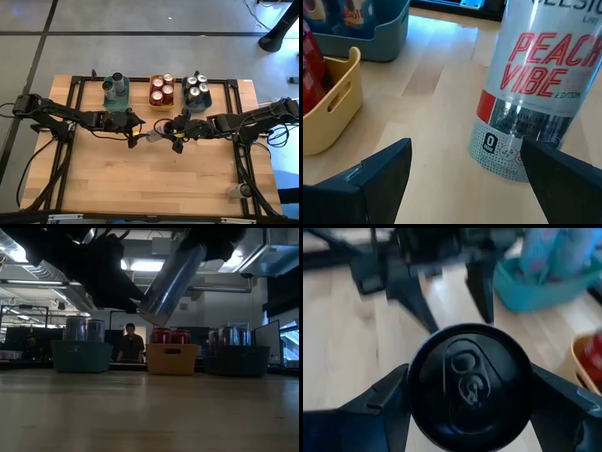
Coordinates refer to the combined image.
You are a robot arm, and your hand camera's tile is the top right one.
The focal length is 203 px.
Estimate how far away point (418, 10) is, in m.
0.52
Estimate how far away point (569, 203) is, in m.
0.07
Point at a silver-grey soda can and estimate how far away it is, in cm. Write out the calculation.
Pixel: (540, 93)
Edges: (493, 54), (585, 97)
Apparent size = √((585 - 493)² + (97 - 54)²) = 102 px
Physical size ≈ 5.7 cm
Distance = focal length · physical size / apparent size = 203 · 5.7 / 102 = 11.3 cm
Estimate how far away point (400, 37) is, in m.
0.37
